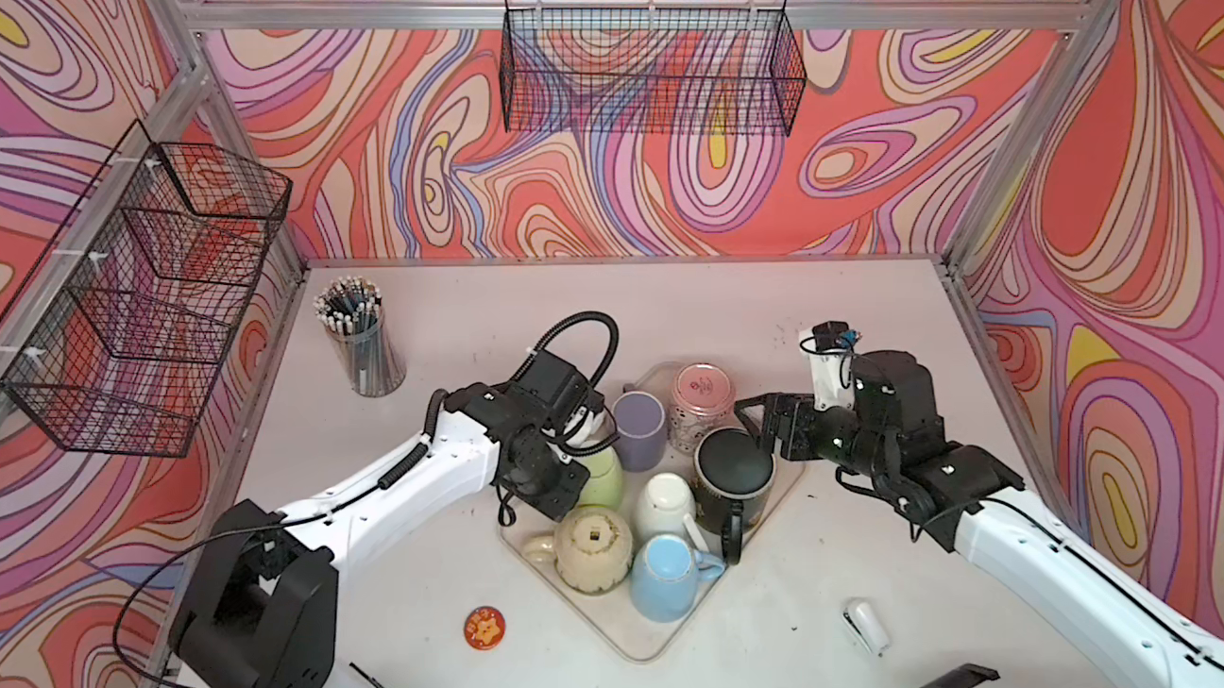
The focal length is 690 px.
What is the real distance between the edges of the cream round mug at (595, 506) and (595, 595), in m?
0.10
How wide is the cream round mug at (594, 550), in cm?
10.0
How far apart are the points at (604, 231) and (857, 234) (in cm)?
45.6
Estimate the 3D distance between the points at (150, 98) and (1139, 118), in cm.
122.8
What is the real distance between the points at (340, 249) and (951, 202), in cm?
107.7
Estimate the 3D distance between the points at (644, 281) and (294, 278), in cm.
63.3
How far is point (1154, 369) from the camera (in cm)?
82.3
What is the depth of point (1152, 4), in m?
0.83
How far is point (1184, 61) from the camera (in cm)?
78.4
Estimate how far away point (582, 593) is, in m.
0.84
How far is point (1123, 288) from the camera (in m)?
0.88
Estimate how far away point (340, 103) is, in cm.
103.3
